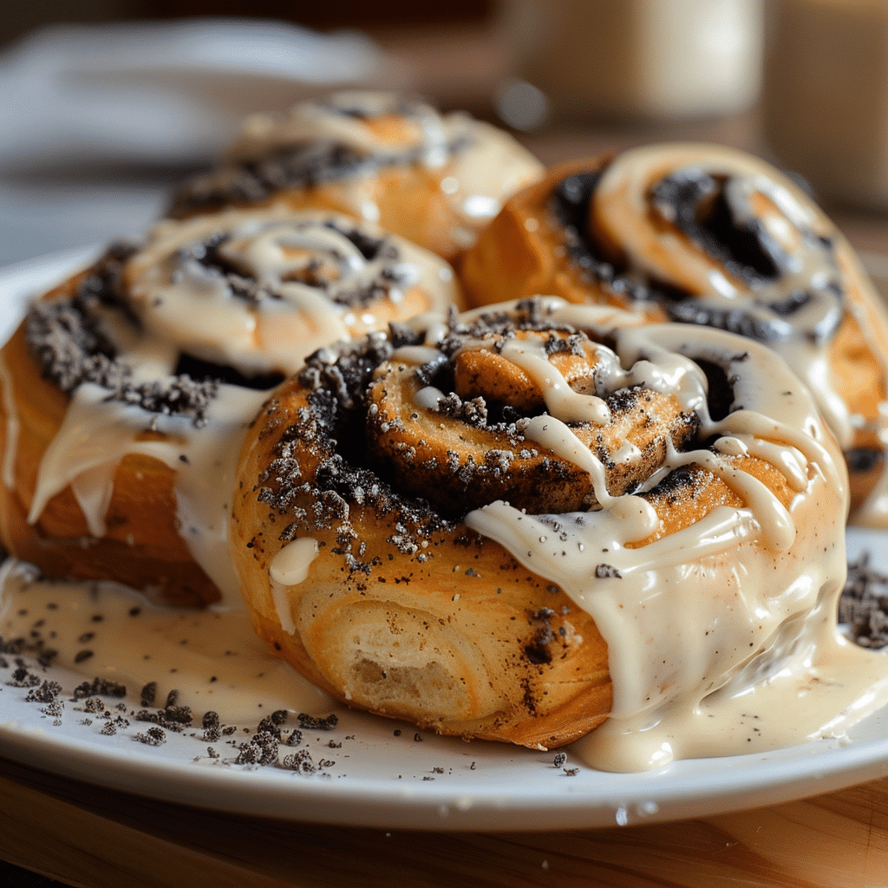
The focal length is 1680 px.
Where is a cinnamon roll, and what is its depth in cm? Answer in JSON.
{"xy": [537, 520], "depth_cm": 25.6}
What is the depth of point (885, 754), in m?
0.241
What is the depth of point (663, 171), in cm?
35.9
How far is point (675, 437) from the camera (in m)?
0.273
